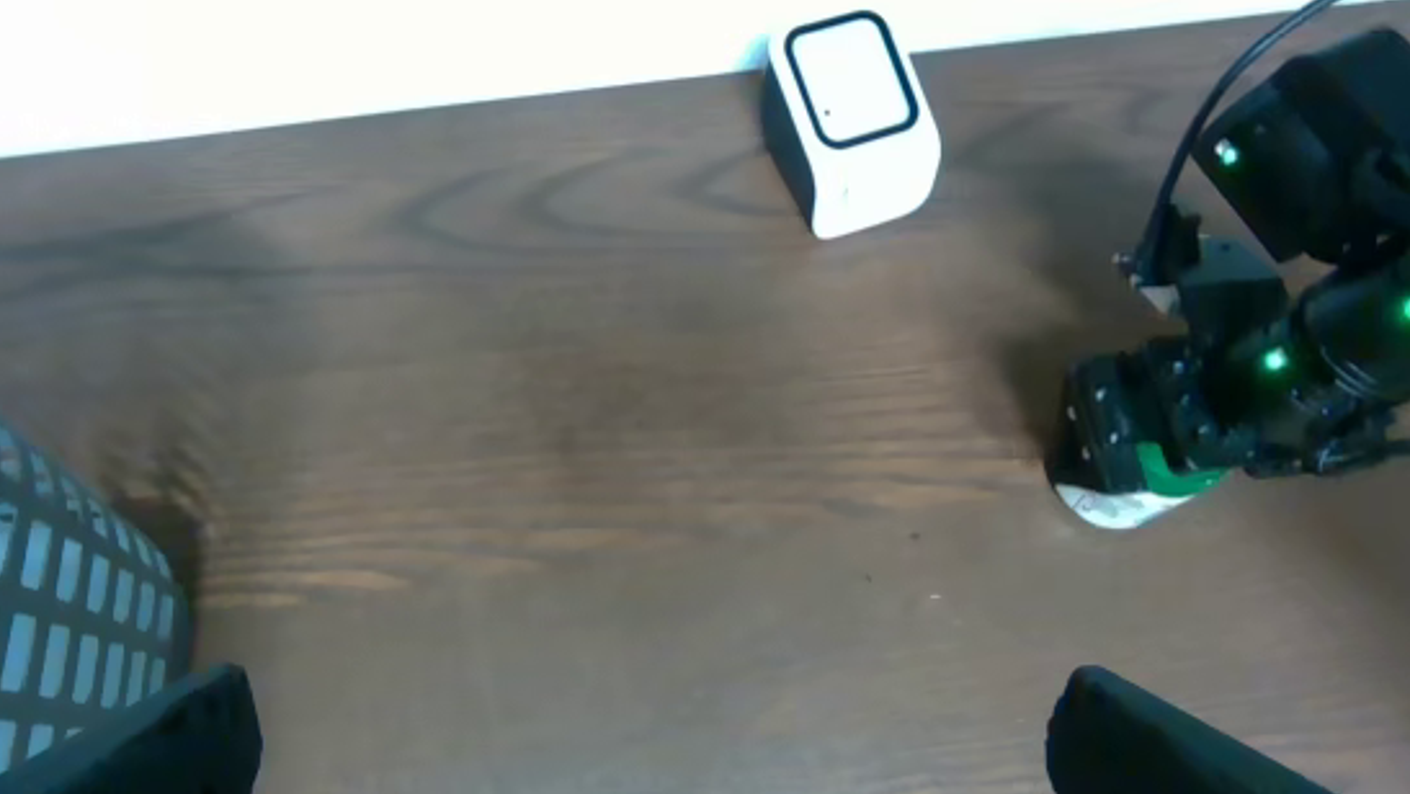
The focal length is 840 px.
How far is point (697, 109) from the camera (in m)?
0.62
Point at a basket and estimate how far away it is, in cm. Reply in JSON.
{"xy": [3, 619], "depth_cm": 28.8}
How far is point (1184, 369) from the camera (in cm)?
38.3
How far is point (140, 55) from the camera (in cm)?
54.7
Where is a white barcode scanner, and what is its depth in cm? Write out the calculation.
Location: (851, 130)
Edges: (813, 20), (881, 223)
Span in the image = sqrt((881 - 813)^2 + (223 - 20)^2) = 214 px
True span ≈ 13.6 cm
Depth = focal length * true span / span in the image = 840 * 13.6 / 214 = 53.4 cm
